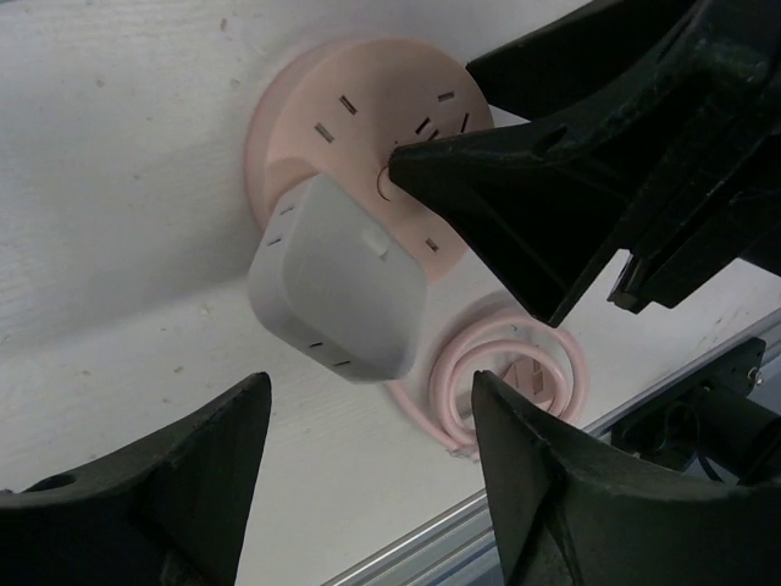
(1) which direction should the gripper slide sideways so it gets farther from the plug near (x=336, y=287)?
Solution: right
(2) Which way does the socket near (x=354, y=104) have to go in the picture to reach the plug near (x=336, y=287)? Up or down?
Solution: down
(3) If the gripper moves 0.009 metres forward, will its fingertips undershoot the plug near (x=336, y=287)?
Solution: Yes.
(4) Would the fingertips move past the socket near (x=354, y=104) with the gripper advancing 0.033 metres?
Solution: No.
